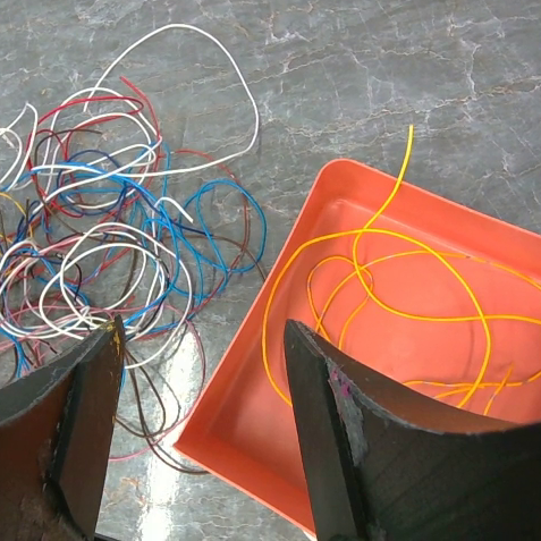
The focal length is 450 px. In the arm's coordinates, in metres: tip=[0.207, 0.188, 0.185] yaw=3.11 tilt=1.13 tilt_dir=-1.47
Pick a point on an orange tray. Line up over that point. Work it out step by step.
Orange tray: at (238, 433)
Going straight down, the gripper lands at: (269, 355)
Error right in the picture ≈ -0.026 m
Error up in the picture ≈ -0.051 m
Picture right, in the arm's axes = (cos(yaw), sin(yaw)) = (cos(3.11), sin(3.11)) = (-1.000, 0.032)
Picture up, in the arm's axes = (-sin(yaw), cos(yaw)) = (-0.032, -1.000)
Move = error right × picture right + error up × picture up = -0.026 × (-1.000, 0.032) + (-0.051) × (-0.032, -1.000) = (0.028, 0.050) m
New position = tip + move = (0.207, 0.188) + (0.028, 0.050) = (0.235, 0.238) m
Length of the move = √(0.028² + 0.050²) = 0.057 m
Lined up before the move (within 0.02 m)? 0.057 ≥ 0.02, so no
